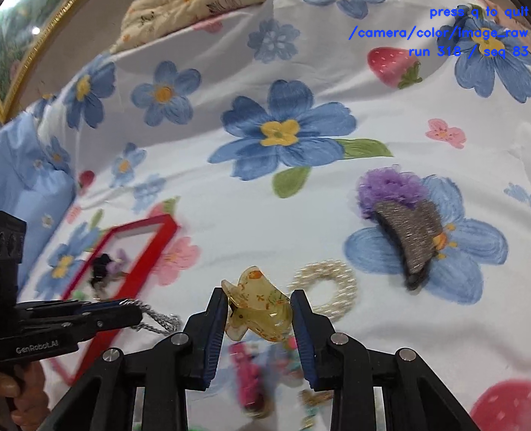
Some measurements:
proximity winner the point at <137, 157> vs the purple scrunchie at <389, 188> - the purple scrunchie at <389, 188>
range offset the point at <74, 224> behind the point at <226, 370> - 37.4 centimeters
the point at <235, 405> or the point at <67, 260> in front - the point at <235, 405>
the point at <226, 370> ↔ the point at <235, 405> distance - 3.2 centimeters
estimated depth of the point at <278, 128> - 43.4 centimeters
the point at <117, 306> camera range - 14.6 centimeters
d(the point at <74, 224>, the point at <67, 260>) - 16.5 centimeters
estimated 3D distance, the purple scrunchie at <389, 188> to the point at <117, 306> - 27.6 centimeters
